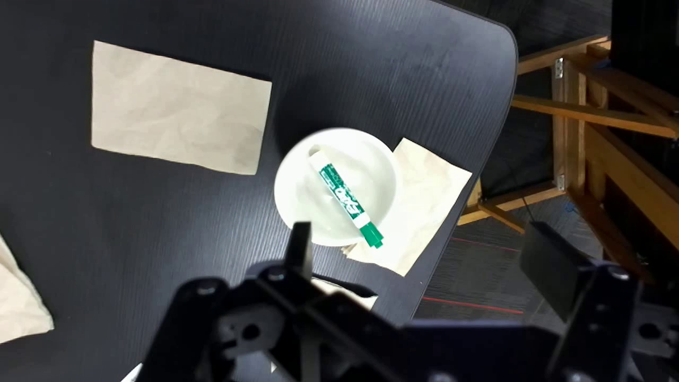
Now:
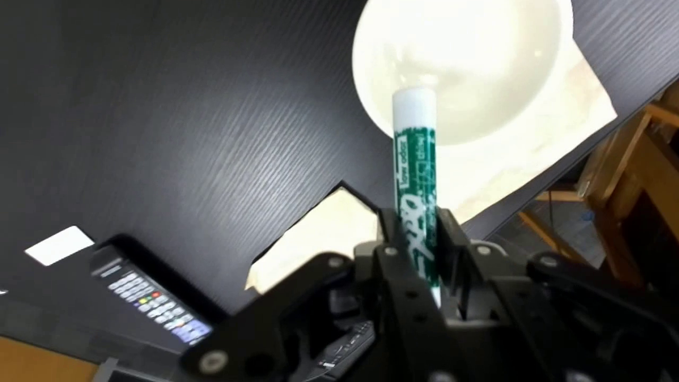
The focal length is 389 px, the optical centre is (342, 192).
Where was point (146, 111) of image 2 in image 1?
[169, 272]
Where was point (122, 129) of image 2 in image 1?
[157, 288]
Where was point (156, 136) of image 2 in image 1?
[180, 284]
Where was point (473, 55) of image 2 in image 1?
[358, 174]
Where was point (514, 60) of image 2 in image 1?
[381, 172]
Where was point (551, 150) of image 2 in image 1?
[441, 208]
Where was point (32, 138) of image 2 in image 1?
[101, 312]
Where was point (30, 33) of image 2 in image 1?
[90, 251]
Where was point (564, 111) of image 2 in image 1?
[435, 183]
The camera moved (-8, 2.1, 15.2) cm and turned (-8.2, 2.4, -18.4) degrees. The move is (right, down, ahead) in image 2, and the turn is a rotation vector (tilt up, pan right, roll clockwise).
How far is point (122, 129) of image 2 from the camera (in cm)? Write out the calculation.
Same point in image 1: (157, 288)
Lens distortion: small
Corrected for the turn = (157, 288) rotated by (8.2, -2.4, 18.4) degrees = (127, 167)
Shift in y = 167 - 129 = 38 px
Pixels from centre = 167 - 192 = -25 px
Depth = (focal length × move down - pixels from centre × move ahead) / shift = (389 × 2.1 - (-25) × 15.2) / 38 = (816.9 - (-380)) / 38 = 1196.9 / 38 = 31.5 cm
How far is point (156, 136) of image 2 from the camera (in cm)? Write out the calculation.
Same point in image 1: (180, 284)
Lens distortion: small
Corrected for the turn = (180, 284) rotated by (8.2, -2.4, 18.4) degrees = (151, 171)
Shift in y = 171 - 136 = 35 px
Pixels from centre = 171 - 192 = -21 px
Depth = (focal length × move down - pixels from centre × move ahead) / shift = (389 × 2.1 - (-21) × 15.2) / 35 = (816.9 - (-319.2)) / 35 = 1136.1 / 35 = 32.5 cm
